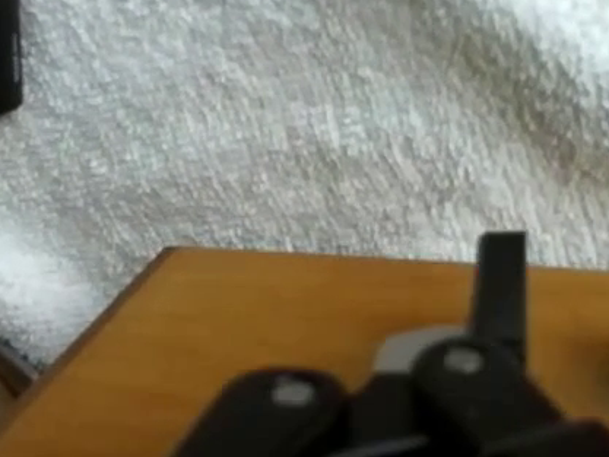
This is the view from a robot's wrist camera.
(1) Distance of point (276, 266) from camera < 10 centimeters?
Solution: no
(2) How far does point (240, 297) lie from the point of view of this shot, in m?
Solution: 0.188 meters
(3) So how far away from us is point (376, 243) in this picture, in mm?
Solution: 210 millimeters
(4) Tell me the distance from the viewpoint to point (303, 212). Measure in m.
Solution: 0.212 meters
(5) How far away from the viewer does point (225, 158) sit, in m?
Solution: 0.212 meters
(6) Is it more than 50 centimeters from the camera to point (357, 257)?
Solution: no
